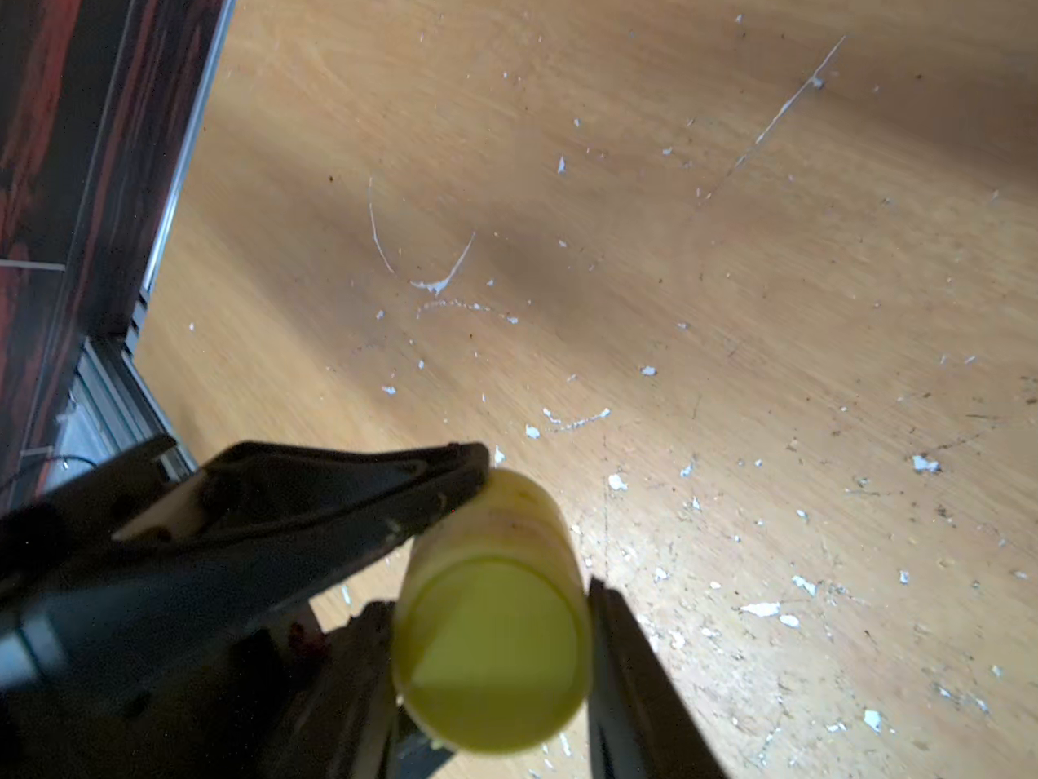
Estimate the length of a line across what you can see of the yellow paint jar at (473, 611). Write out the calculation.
Real size ~ 2.9 cm
Opposite edges: (395, 611), (588, 611)
Size in pixels = 588 - 395 = 193 px
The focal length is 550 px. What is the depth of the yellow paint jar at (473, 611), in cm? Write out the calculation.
Distance = focal length * real size / size in pixels = 550 * 2.9 / 193 = 8.3 cm
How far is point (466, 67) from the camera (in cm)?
31.9
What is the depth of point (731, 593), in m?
0.229
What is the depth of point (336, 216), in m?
0.381
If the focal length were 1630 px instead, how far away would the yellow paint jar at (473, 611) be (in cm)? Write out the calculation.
Distance = focal length * real size / size in pixels = 1630 * 2.9 / 193 = 24.5 cm
